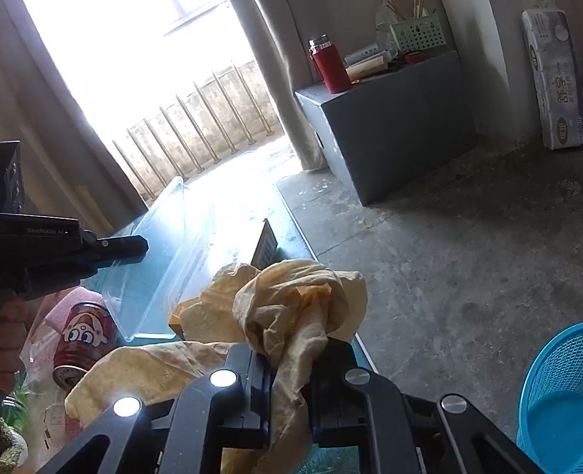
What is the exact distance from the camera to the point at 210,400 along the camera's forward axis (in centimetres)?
6.7

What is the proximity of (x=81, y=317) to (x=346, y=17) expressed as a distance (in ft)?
4.022

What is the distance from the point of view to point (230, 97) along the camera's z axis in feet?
6.654

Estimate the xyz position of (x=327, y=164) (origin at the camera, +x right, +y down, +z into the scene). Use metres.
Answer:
(0.164, -0.327, 1.400)

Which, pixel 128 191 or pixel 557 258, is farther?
pixel 128 191

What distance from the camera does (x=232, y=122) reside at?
6.997 feet

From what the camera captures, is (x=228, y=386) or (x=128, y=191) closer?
(x=228, y=386)

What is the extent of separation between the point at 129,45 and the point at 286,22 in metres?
1.378

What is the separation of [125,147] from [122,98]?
38.5 centimetres

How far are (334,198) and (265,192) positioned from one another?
0.841 m

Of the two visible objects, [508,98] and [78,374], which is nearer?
[78,374]

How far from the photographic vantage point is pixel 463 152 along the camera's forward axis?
105.9 cm

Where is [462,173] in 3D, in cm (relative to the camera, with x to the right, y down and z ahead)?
(60.9, -22.9, 99.8)

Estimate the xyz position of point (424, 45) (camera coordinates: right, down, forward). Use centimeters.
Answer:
(46.2, -66.4, 88.0)

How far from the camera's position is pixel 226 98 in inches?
79.61

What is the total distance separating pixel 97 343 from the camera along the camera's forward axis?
0.827 ft

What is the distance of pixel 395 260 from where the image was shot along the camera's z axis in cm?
86.0

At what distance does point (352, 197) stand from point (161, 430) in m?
1.163

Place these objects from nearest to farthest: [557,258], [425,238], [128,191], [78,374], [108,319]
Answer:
[78,374]
[108,319]
[557,258]
[425,238]
[128,191]

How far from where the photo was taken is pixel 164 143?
212.8 centimetres

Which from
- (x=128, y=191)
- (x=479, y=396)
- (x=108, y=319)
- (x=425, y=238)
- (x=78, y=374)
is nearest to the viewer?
(x=78, y=374)

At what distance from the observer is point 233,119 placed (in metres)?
2.125

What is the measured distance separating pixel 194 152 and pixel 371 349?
6.486 feet
